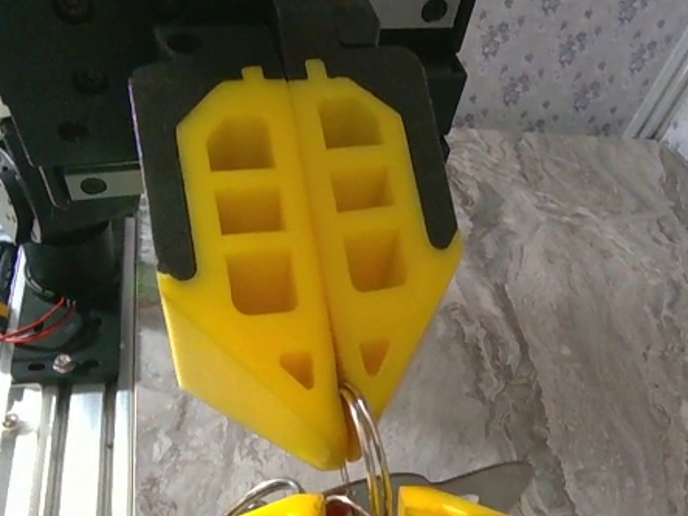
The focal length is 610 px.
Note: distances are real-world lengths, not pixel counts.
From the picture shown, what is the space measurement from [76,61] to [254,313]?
59 millimetres

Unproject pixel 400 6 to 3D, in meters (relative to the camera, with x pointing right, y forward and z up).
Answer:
(0.012, 0.134, 0.054)

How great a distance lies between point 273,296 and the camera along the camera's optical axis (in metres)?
0.101

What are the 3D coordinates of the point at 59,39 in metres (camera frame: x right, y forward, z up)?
(-0.051, 0.111, 0.039)

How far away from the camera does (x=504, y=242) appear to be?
2.061 ft

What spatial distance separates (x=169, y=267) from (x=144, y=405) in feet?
1.186

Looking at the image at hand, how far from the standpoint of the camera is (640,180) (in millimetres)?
777

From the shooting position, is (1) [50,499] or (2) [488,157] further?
(2) [488,157]

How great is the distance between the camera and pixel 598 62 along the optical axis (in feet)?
2.720

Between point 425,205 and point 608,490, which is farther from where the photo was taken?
point 608,490

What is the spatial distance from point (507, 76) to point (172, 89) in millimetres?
784

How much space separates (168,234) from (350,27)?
0.169 feet

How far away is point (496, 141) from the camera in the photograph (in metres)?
0.774

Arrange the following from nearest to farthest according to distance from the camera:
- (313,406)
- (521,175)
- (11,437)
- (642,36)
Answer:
(313,406) → (11,437) → (521,175) → (642,36)

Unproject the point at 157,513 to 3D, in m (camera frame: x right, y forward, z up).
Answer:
(-0.115, 0.367, -0.158)

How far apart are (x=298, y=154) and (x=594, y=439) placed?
0.449m

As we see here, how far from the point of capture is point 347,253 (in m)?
0.101

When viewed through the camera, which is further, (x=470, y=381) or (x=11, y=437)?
(x=470, y=381)

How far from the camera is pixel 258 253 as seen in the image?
3.76 inches

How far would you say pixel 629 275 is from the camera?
629 mm

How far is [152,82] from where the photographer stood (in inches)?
3.98

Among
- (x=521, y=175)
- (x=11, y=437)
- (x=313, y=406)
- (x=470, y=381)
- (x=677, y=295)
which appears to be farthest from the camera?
(x=521, y=175)

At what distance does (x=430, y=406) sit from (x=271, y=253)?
15.44 inches
